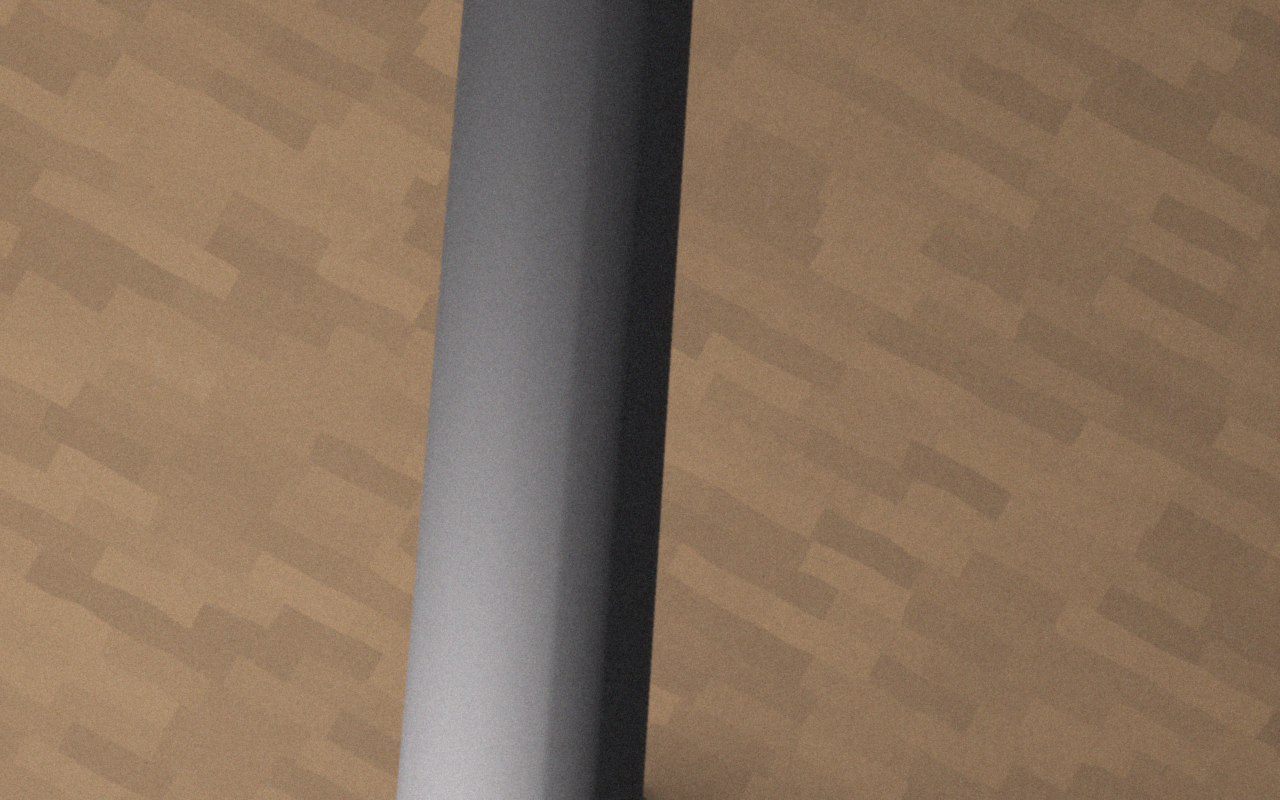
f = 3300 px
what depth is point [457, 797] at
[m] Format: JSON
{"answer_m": 0.74}
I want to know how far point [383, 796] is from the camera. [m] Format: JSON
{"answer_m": 1.32}
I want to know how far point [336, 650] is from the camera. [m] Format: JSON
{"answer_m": 1.32}
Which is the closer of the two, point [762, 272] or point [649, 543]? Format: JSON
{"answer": "point [649, 543]"}
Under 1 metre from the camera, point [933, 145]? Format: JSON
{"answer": false}
